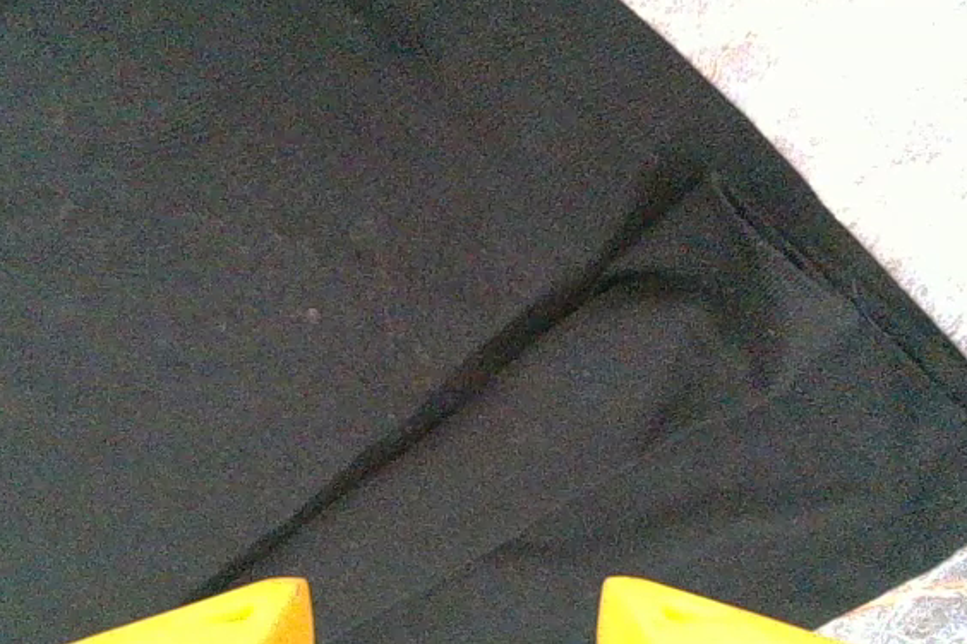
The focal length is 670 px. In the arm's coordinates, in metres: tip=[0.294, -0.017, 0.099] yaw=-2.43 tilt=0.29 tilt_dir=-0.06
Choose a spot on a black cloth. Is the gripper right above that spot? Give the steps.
Black cloth: at (234, 201)
Going straight down, the gripper lands at: (523, 412)
Error right in the picture ≈ -0.077 m
Error up in the picture ≈ 0.053 m
Picture right, in the arm's axes = (cos(yaw), sin(yaw)) = (cos(-2.43), sin(-2.43)) = (-0.757, -0.653)
Picture up, in the arm's axes = (-sin(yaw), cos(yaw)) = (0.653, -0.757)
Move = error right × picture right + error up × picture up = -0.077 × (-0.757, -0.653) + 0.053 × (0.653, -0.757) = (0.093, 0.010) m
Goal = tip + move = (0.294, -0.017) + (0.093, 0.010) = (0.387, -0.007) m
Length of the move = √(0.093² + 0.010²) = 0.094 m
Lined up (within 0.02 m)? 0.094 ≥ 0.02, so no
